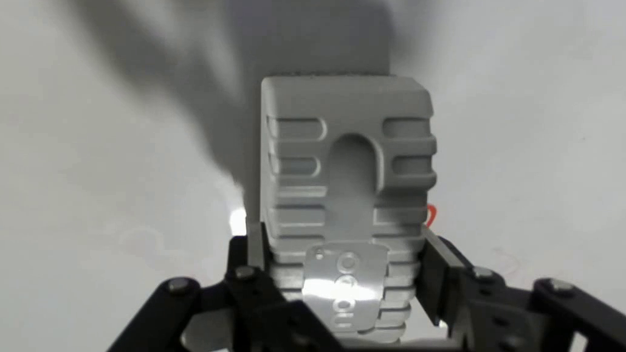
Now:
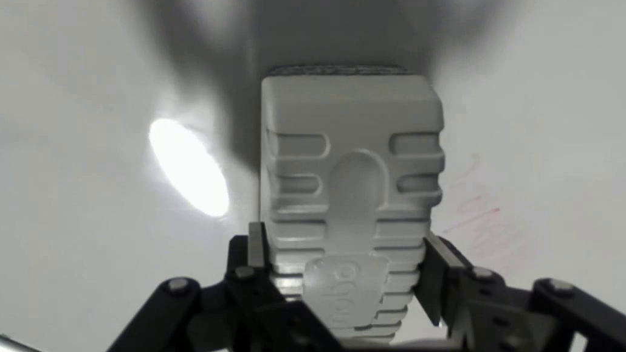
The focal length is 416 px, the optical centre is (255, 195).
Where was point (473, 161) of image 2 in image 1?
hidden
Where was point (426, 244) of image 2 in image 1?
on the gripper
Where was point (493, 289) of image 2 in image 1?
on the gripper
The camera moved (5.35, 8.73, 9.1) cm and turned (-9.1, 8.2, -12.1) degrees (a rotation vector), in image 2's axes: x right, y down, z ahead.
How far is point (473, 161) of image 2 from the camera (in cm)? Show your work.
In image 1: hidden, so can't triangulate
Depth: about 19.2 cm
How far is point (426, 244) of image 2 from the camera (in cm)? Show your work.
In image 1: it moves with the camera, so can't triangulate
Depth: about 15.1 cm
